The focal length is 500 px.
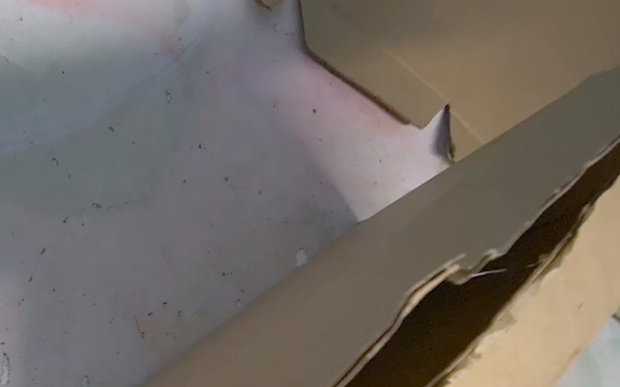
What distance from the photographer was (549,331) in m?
0.195

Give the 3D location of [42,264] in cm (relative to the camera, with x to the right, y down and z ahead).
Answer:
(-14.8, 3.4, 25.5)

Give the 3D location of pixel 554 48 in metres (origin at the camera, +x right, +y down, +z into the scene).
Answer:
(0.211, -0.115, 0.621)

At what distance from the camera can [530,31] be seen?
0.605 m

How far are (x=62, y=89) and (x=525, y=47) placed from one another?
44.6 centimetres

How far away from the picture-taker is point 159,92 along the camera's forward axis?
33.8 cm

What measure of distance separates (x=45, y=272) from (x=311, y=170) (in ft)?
0.683

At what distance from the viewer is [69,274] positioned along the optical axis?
0.263 meters

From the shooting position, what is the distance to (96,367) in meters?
0.255

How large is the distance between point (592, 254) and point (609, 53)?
512 mm

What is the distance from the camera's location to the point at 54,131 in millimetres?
284

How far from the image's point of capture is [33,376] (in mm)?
232

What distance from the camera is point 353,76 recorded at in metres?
0.443

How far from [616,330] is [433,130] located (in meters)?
0.259

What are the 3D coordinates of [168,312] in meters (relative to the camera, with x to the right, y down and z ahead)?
(-0.085, 0.066, 0.294)

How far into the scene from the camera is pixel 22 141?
270 millimetres

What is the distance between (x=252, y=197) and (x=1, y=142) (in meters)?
0.168
